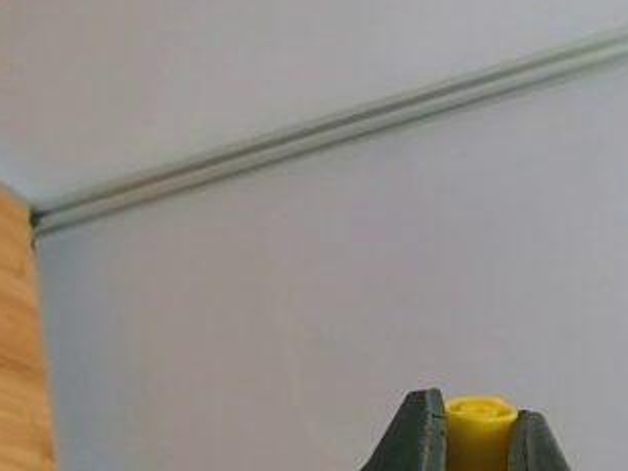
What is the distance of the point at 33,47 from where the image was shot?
0.858 metres

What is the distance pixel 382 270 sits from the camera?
97.4 centimetres

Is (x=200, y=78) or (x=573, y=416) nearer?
(x=573, y=416)

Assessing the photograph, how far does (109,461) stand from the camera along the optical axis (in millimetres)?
968

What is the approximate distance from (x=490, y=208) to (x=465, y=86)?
0.149 metres

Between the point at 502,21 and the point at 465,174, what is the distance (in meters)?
0.170

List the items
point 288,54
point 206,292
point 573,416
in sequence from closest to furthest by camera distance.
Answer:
1. point 573,416
2. point 288,54
3. point 206,292

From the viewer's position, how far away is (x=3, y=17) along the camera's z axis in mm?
818

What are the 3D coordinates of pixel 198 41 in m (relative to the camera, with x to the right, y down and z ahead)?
(-0.104, -0.182, 0.893)

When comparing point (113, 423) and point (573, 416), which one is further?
point (113, 423)

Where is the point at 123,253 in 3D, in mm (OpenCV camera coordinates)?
(-211, 24, 1067)

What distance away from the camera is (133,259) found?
3.479 feet

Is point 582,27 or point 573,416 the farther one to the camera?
point 582,27

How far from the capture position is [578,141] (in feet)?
3.166

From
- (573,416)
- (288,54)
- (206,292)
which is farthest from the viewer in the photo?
(206,292)

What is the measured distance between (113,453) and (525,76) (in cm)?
61.4

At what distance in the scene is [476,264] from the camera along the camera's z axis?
946 millimetres

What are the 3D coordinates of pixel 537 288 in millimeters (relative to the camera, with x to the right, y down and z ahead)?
(238, 56, 915)

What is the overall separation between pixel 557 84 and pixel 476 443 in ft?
3.063

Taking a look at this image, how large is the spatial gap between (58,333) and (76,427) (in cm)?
11.3

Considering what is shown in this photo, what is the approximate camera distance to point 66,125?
3.172ft

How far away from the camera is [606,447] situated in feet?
2.720

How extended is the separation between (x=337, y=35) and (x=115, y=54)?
0.693 ft
